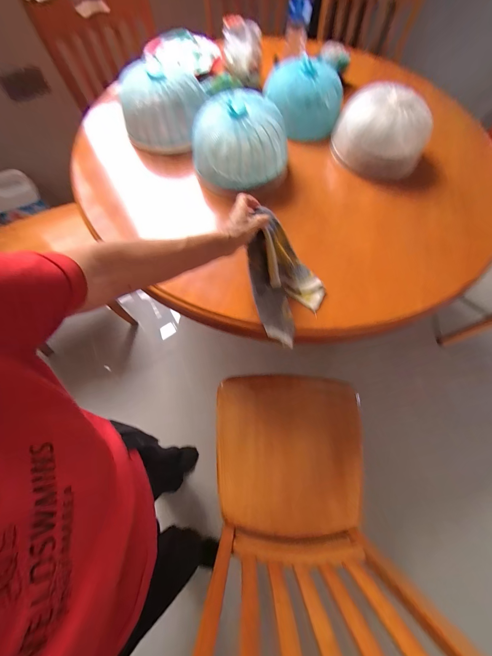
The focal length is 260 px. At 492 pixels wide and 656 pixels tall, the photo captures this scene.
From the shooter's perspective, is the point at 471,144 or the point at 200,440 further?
the point at 200,440

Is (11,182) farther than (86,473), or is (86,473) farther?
(11,182)

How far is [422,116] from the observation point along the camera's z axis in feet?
2.010

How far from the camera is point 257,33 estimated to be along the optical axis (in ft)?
2.793

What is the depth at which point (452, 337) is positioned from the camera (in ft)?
3.953

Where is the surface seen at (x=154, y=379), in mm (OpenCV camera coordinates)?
(-489, 273, 1382)

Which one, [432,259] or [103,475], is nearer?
[103,475]

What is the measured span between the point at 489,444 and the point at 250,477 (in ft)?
4.893

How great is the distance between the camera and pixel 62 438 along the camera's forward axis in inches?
9.69

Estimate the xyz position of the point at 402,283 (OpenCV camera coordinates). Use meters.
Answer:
(0.362, -0.104, 0.599)

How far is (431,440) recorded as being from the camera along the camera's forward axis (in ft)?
5.142

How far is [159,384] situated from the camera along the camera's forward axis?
1377mm

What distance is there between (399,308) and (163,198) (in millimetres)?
1438

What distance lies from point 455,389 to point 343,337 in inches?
57.86

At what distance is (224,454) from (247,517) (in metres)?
0.159

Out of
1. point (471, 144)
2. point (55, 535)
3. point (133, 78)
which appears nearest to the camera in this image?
point (55, 535)

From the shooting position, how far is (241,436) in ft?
2.482

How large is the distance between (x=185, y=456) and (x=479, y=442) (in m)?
1.587

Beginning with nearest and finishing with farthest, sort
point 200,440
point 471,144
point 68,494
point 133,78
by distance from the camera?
point 68,494
point 133,78
point 471,144
point 200,440

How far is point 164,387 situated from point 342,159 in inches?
48.91

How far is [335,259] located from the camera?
2.049 feet

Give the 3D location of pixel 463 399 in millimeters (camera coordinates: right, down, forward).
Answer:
(1268, 419, 1511)

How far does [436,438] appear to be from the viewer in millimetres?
1558
